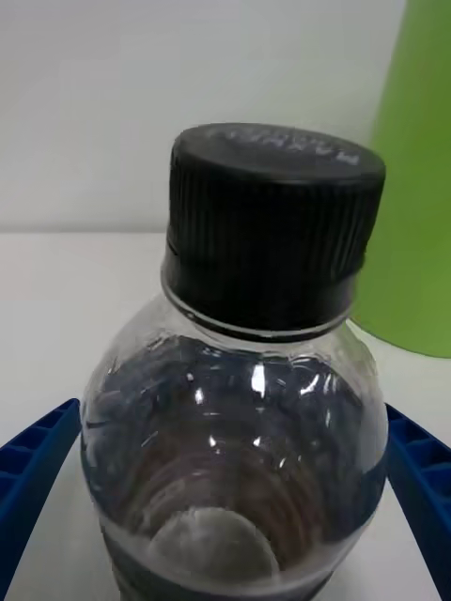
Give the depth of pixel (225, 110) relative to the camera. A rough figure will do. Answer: 36 centimetres
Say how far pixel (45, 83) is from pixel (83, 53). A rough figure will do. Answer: 5 centimetres
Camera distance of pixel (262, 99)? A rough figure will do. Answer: 36 centimetres
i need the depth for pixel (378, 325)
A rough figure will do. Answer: 29 centimetres
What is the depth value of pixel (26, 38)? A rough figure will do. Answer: 32 centimetres
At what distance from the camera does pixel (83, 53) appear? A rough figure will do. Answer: 33 centimetres
